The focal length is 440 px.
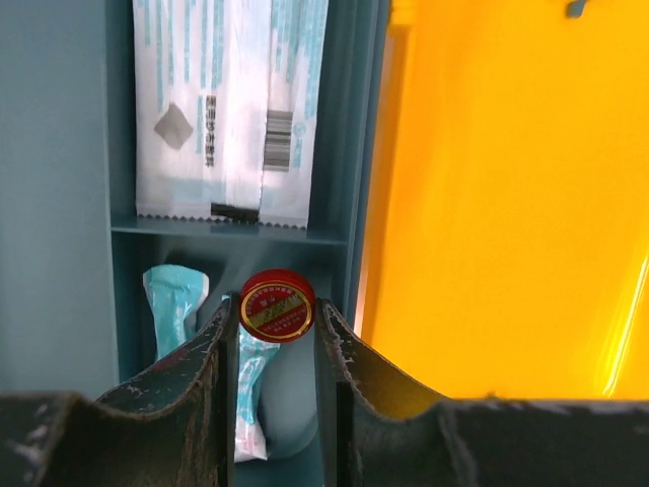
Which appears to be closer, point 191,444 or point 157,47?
point 191,444

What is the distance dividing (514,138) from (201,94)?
0.439ft

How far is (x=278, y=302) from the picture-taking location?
13.5cm

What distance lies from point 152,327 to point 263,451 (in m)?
0.065

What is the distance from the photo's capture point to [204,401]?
69mm

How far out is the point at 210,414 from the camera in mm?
71

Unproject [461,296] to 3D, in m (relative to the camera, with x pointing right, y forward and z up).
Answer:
(0.064, 0.210, -0.025)

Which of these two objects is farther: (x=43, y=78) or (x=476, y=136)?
(x=476, y=136)

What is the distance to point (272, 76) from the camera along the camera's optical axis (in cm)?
13.7

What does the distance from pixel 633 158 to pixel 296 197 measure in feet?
0.514

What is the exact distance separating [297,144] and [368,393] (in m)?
0.091

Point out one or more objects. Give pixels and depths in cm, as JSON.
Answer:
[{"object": "yellow lid", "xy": [530, 203], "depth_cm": 20.4}, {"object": "small round red tin", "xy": [276, 304], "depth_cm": 13.5}, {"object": "white packet", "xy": [221, 112], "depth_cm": 13.9}]

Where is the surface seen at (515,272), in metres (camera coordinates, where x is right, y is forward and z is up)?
(0.089, 0.212, -0.014)

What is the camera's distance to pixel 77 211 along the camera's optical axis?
0.149 m

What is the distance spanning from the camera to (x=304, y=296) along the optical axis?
0.444 ft

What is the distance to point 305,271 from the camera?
161mm

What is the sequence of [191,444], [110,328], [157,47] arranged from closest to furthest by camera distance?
[191,444] < [157,47] < [110,328]

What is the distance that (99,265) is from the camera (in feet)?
0.505
